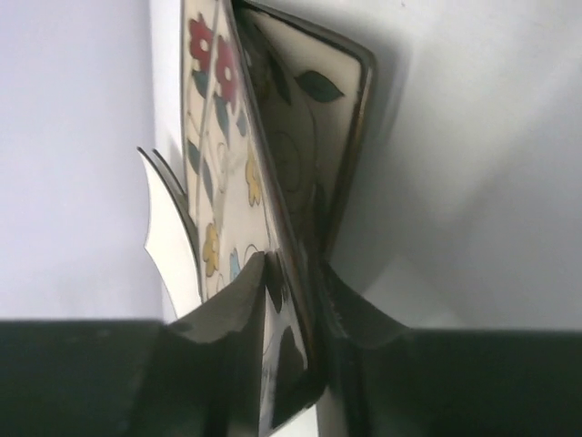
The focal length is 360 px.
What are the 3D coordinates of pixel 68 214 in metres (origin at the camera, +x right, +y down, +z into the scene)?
(-0.359, -0.014, 0.565)

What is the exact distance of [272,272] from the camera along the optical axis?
0.138m

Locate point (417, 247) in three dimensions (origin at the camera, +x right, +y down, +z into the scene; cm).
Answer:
(5.2, 1.0, 14.6)

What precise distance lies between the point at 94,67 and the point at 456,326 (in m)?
0.493

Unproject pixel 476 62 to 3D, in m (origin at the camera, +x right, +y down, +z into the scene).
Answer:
(0.058, -0.051, 0.111)

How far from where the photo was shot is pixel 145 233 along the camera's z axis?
2.202 ft

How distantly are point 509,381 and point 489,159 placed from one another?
0.100m

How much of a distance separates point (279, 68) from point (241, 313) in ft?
0.435

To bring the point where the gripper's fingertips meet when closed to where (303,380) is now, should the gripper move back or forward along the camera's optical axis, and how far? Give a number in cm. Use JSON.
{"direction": "back", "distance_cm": 3.7}

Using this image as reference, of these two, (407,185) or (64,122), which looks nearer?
(407,185)

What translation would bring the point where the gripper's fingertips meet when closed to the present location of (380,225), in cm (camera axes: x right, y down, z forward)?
(4.2, -1.7, 1.2)

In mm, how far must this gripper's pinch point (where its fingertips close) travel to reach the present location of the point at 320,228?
28

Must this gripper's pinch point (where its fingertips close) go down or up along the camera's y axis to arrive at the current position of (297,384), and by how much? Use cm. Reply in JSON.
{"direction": "down", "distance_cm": 3.5}

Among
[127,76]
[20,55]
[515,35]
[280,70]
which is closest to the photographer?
[515,35]

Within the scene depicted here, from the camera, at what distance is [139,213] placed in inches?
24.91

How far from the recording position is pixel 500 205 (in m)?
0.113

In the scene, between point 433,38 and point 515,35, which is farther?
point 433,38

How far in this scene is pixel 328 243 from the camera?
0.171 m

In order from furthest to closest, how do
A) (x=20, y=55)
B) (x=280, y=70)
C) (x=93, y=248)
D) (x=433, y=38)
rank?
1. (x=93, y=248)
2. (x=20, y=55)
3. (x=280, y=70)
4. (x=433, y=38)

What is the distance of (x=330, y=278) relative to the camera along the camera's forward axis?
0.116 metres

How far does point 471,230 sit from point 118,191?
1.893 feet

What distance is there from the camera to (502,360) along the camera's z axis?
0.032 metres

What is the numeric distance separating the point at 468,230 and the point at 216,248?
0.629 ft

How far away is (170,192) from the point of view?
0.392 meters

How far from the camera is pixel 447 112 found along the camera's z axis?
12.2 centimetres

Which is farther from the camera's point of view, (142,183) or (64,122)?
(142,183)

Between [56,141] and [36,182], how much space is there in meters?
0.074
